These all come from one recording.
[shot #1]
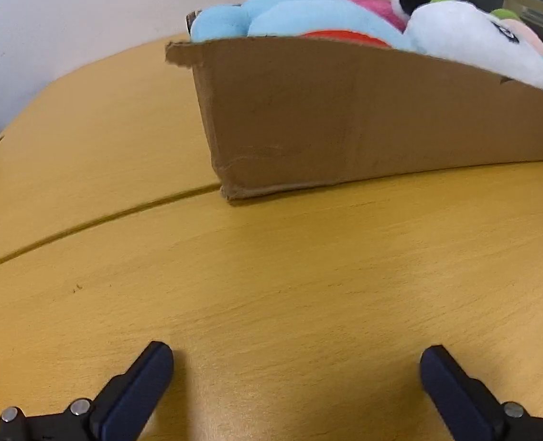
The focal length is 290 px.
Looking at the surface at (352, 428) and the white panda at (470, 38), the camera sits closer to the surface at (352, 428).
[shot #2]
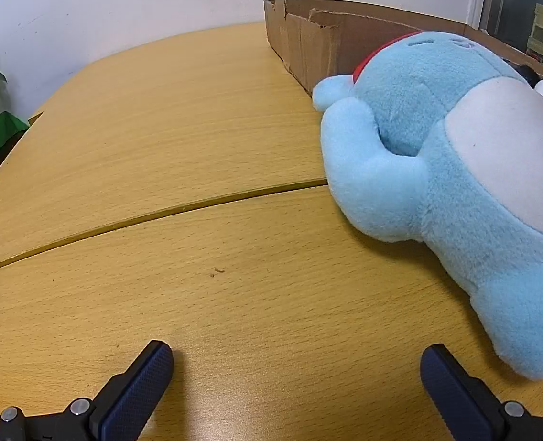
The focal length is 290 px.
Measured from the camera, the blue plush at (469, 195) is 8.3 centimetres away.
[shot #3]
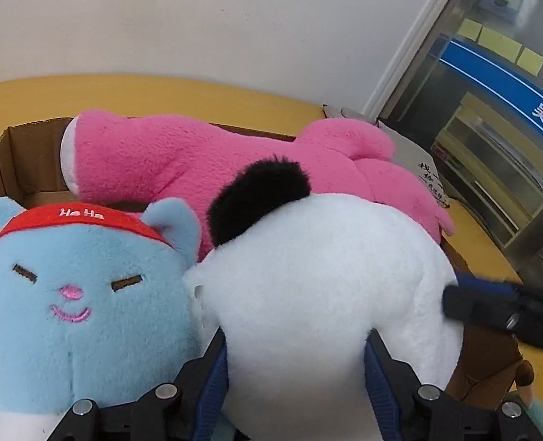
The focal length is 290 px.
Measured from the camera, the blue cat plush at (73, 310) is 7.4 centimetres away.
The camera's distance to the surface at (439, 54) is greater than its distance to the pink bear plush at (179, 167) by 54.9 centimetres.
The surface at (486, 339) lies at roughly 24.2 centimetres from the camera.
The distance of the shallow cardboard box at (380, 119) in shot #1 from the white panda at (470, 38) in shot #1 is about 11.2 centimetres.
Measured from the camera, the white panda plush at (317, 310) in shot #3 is 9.8 centimetres away.
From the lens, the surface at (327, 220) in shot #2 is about 15.5 centimetres away.
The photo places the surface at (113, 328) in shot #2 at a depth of 12.0 centimetres.
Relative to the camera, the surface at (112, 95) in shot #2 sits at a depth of 34.8 centimetres.
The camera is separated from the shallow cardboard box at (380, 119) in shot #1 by 14.6 centimetres.
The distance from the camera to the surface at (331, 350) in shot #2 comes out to 10.9 centimetres.
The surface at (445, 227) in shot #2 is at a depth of 9.6 centimetres.
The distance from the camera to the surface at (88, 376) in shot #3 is 6.9 centimetres.
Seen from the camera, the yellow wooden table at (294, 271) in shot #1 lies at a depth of 14.4 centimetres.
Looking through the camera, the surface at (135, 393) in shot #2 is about 7.5 centimetres away.
